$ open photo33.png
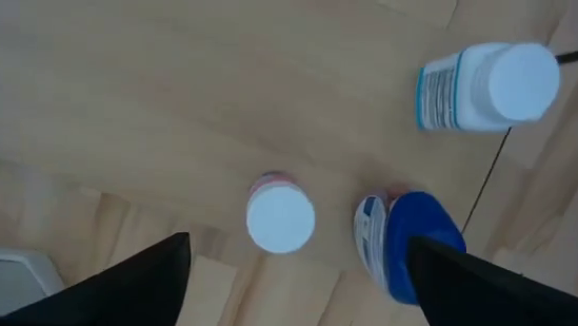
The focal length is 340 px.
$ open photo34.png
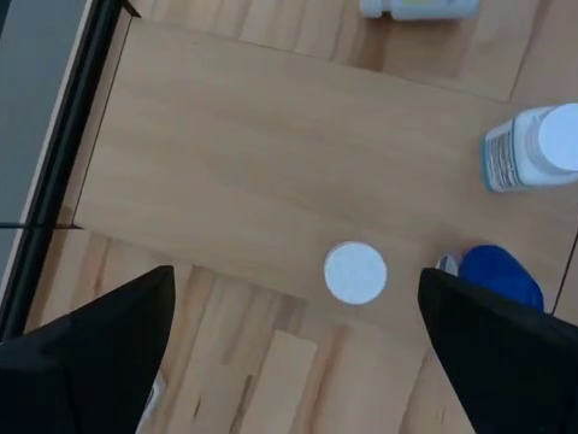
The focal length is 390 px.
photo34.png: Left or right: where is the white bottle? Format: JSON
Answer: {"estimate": "right"}
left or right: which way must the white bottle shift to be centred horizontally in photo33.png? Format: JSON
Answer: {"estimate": "left"}
